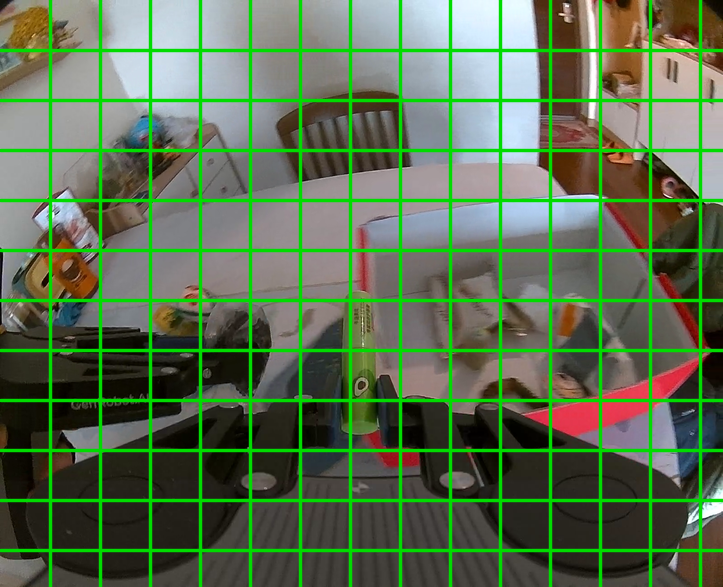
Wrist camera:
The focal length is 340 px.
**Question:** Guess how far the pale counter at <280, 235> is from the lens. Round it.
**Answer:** 55 cm.

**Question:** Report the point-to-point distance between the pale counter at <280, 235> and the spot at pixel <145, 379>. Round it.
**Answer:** Looks like 46 cm.

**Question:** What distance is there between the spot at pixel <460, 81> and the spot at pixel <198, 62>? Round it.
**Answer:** Straight line: 99 cm.

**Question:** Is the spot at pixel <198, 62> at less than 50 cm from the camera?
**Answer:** no

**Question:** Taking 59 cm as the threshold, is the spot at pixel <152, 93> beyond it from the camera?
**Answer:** yes

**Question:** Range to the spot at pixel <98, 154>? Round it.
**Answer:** 84 cm or so.

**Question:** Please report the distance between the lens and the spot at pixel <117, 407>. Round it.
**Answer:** Approximately 10 cm.

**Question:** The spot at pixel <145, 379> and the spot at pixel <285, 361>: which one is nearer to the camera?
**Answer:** The spot at pixel <145, 379>, by the look of it.

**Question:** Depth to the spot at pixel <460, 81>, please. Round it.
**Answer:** 99 cm or so.

